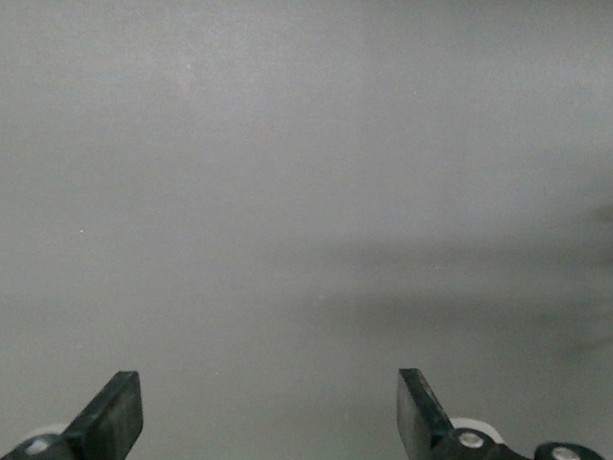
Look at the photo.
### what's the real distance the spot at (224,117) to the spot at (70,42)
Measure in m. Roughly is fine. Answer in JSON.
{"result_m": 0.20}

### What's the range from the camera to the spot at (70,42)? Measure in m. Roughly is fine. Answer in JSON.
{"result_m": 0.52}

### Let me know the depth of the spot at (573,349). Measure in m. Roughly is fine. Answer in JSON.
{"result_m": 0.60}

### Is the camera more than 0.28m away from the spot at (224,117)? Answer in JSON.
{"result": true}

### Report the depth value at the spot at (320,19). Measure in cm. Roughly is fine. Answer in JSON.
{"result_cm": 51}

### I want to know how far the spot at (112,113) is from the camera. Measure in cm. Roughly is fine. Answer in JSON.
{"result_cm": 53}

